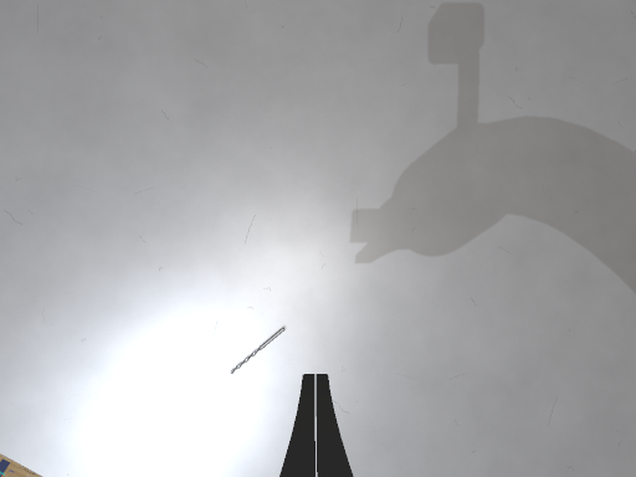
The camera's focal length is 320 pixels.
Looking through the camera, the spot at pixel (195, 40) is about 27.5 cm away.
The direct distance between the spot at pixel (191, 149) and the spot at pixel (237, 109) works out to 5.2 cm.
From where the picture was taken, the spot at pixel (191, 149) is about 27.2 cm away.
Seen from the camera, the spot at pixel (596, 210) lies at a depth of 29.4 cm.
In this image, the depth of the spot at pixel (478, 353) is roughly 28.3 cm.
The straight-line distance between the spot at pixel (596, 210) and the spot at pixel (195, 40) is 39.3 cm.
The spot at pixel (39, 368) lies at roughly 25.9 cm from the camera.
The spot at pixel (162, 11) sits 27.4 cm from the camera.
